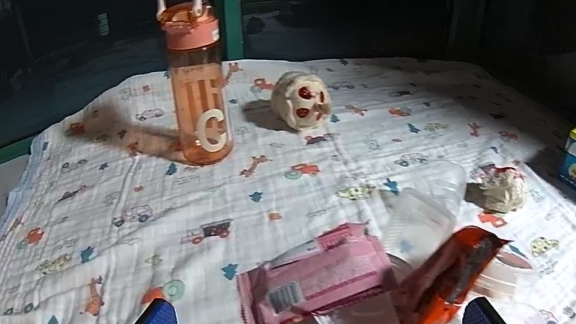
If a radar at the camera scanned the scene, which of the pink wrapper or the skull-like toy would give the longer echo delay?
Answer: the skull-like toy
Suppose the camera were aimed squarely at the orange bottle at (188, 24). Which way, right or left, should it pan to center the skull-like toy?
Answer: right
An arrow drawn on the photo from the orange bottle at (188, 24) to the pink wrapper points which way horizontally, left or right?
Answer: right
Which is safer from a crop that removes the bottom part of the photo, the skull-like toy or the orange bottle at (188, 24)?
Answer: the orange bottle
